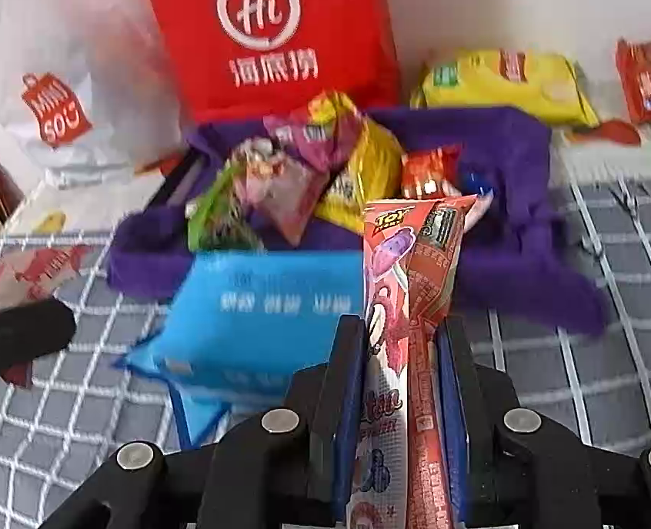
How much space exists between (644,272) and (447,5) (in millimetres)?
362

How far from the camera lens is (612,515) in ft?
0.203

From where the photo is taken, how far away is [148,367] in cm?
32.8

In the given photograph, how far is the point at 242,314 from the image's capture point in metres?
0.267

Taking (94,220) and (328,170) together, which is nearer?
(328,170)

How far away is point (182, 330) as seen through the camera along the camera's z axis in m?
0.271

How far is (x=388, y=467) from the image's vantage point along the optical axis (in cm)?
9.6

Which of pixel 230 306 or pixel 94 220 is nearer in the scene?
pixel 230 306

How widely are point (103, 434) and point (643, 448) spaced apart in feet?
1.107

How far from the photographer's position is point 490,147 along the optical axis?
1.325 ft

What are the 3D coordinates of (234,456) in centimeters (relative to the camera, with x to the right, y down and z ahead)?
(-1.6, 3.2, 7.5)

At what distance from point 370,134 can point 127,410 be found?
0.277m

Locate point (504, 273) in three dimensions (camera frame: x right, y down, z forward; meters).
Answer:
(0.108, 0.007, 0.275)

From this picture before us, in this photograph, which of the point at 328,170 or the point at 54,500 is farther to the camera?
the point at 328,170

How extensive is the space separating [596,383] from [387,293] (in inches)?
7.76

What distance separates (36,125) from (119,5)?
6.98 inches

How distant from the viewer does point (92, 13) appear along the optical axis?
41.7cm

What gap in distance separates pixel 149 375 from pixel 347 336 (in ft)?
0.856

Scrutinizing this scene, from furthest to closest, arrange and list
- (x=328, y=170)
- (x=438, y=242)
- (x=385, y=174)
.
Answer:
(x=328, y=170), (x=385, y=174), (x=438, y=242)

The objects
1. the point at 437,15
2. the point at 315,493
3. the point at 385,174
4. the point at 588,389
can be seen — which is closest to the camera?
the point at 315,493

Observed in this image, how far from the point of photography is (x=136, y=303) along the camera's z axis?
0.375 metres

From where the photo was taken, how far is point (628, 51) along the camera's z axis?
417mm

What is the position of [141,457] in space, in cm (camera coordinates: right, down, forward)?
(-3.3, 3.4, 7.3)
